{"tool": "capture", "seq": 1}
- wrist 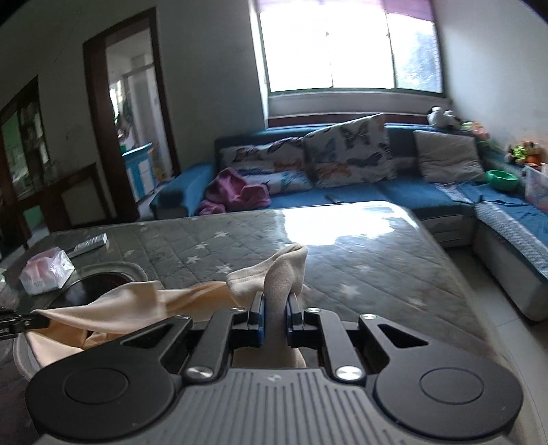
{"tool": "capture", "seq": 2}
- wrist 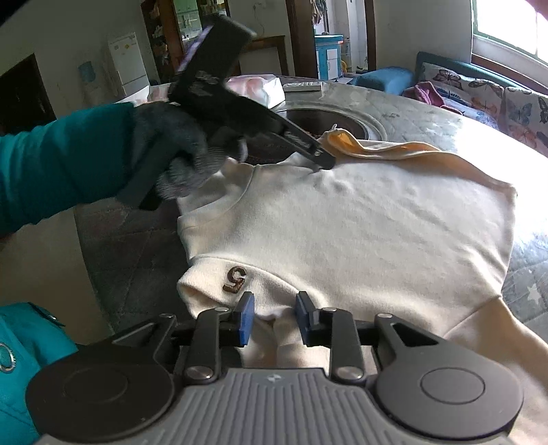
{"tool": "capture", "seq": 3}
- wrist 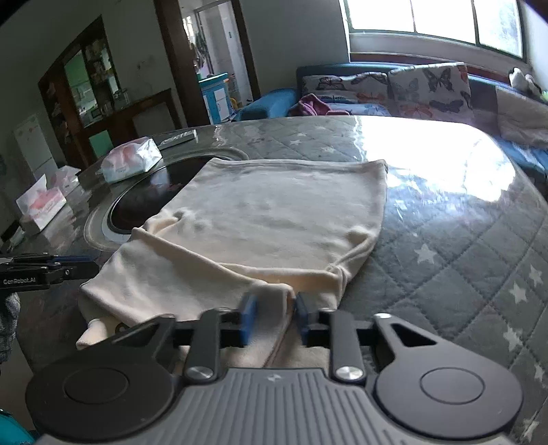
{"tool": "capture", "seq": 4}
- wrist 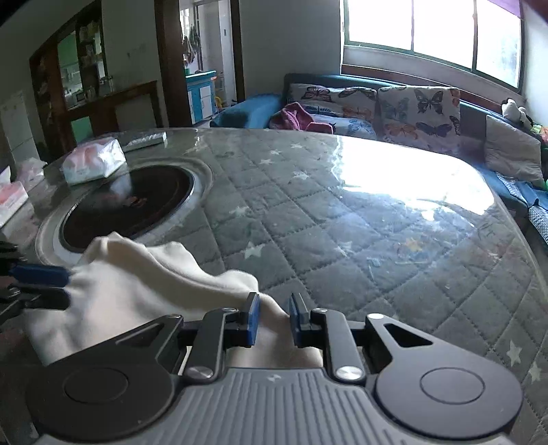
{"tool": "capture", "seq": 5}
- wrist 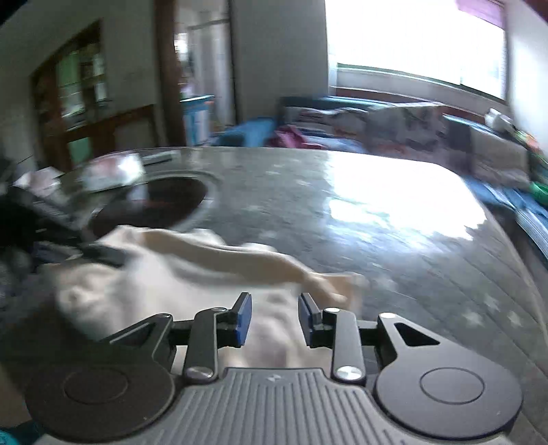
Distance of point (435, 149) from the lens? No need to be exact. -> Point (435, 149) sits about 5 ft away.
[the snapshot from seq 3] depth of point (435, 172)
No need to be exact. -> Roughly 1 ft.
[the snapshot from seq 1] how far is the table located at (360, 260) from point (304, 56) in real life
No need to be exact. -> 8 ft
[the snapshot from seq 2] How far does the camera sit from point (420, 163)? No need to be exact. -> Point (420, 163) sits about 1 ft away.
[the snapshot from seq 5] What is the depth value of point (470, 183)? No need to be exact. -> 4 ft, roughly.
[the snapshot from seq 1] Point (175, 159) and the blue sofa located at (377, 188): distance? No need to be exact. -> Approximately 5 ft.
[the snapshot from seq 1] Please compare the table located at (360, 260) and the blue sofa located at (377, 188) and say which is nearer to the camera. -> The table, it seems.
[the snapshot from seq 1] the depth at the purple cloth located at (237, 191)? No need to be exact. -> It's 5 ft away.
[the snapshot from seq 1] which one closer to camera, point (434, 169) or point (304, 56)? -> The nearer one is point (434, 169).
